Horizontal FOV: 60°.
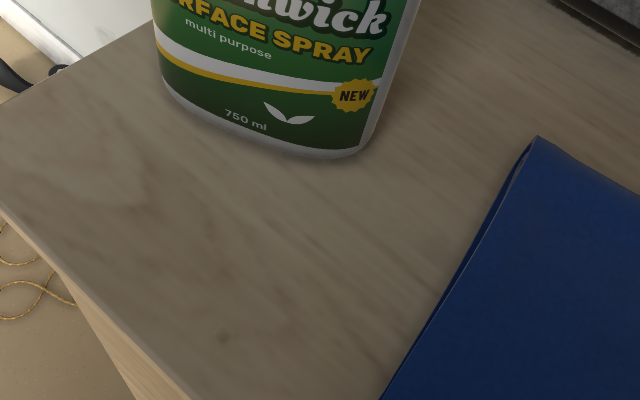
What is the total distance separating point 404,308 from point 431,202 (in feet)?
0.180

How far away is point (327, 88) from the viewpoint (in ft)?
0.694

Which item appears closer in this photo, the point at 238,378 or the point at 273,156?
the point at 238,378

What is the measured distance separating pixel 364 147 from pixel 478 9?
0.136 metres

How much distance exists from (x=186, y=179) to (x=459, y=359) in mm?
134

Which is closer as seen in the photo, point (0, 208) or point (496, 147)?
point (0, 208)

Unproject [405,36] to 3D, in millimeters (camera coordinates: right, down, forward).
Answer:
(32, -60, 203)

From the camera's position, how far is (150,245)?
0.221 metres

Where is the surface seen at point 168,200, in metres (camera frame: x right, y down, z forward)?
(-0.064, 0.000, 0.233)

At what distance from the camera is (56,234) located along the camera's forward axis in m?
0.218

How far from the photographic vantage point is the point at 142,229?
224mm

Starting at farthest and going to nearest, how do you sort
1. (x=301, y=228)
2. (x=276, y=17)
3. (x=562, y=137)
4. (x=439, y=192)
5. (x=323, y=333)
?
1. (x=562, y=137)
2. (x=439, y=192)
3. (x=301, y=228)
4. (x=323, y=333)
5. (x=276, y=17)

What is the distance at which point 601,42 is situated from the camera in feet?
1.094

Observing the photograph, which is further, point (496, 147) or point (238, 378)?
point (496, 147)

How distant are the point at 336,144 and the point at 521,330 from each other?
106mm

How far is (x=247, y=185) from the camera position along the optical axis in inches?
9.56

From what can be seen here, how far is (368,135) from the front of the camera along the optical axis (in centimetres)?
25.0

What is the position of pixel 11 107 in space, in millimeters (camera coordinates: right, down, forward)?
(-138, -41, 246)

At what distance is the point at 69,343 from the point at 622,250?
102.0cm

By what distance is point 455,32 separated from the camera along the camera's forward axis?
0.319 metres

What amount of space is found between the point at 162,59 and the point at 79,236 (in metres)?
0.083

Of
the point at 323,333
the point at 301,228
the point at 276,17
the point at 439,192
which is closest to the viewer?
the point at 276,17

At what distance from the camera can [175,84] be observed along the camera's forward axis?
0.802 feet
